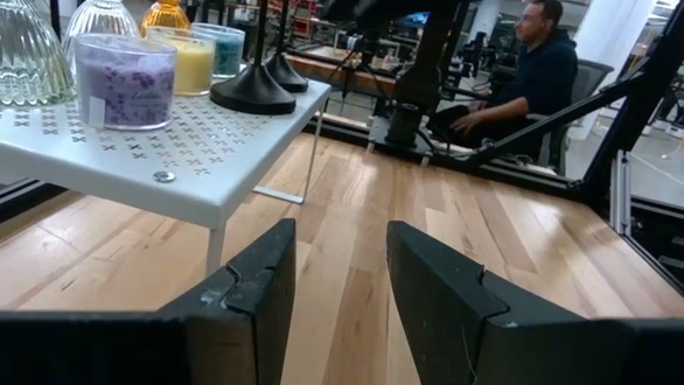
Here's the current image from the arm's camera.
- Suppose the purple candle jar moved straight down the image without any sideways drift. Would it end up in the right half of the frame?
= no
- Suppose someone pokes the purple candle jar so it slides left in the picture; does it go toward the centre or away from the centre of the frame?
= away from the centre
